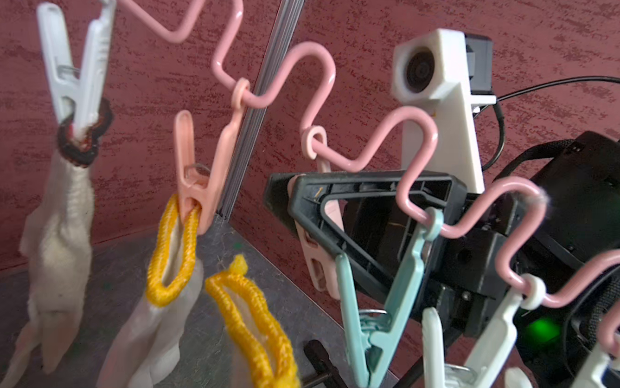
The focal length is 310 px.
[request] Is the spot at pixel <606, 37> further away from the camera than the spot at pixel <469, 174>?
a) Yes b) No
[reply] a
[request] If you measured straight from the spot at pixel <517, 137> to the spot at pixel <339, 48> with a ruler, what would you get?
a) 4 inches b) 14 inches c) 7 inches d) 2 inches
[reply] b
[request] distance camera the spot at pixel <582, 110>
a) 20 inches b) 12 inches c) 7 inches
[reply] a
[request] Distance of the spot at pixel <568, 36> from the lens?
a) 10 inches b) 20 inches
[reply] b
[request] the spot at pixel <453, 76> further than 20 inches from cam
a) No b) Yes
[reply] a
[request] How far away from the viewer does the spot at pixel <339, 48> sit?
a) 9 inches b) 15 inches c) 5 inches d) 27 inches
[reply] d
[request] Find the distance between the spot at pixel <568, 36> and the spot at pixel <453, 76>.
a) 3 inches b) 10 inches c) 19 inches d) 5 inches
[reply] c
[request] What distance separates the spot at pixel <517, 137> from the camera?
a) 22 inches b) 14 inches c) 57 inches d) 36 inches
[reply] a
